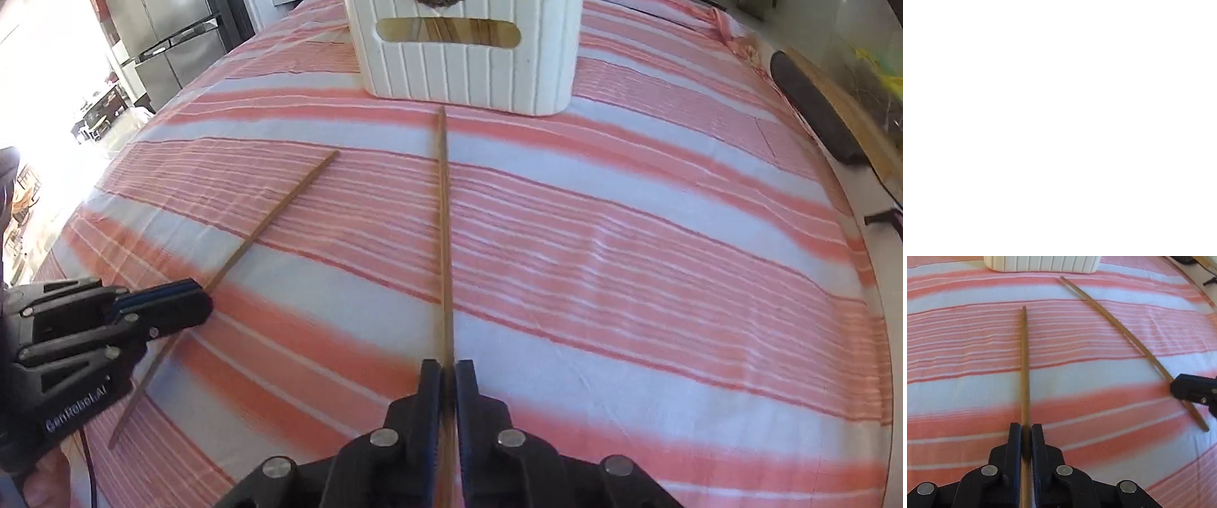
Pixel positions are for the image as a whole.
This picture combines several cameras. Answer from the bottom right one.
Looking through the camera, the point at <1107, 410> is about 15.0 cm away.
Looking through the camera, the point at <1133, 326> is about 21.5 cm away.
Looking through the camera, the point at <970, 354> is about 14.6 cm away.
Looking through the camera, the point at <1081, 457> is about 12.7 cm away.
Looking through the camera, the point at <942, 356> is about 13.9 cm away.
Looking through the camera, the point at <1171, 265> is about 41.4 cm away.
